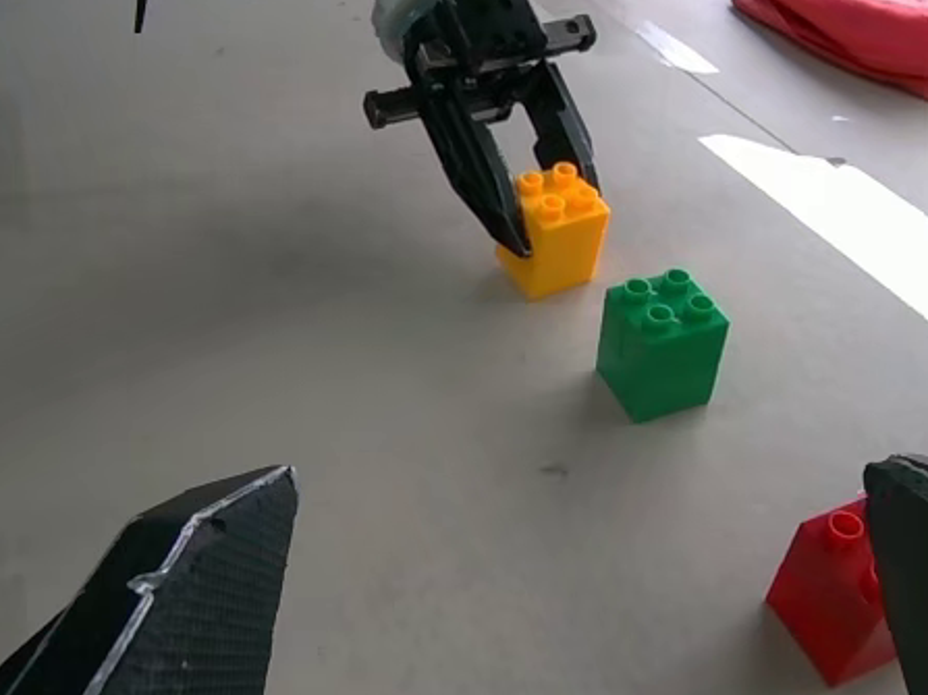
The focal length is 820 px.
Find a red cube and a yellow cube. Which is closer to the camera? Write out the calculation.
Red cube: pixel (823, 596), depth ~ 20.7 cm
Yellow cube: pixel (563, 210), depth ~ 30.4 cm
Compare the depths: 20.7 < 30.4
Closer to the camera: red cube
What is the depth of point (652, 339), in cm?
25.6
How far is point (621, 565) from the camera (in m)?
0.24
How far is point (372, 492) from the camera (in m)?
0.26
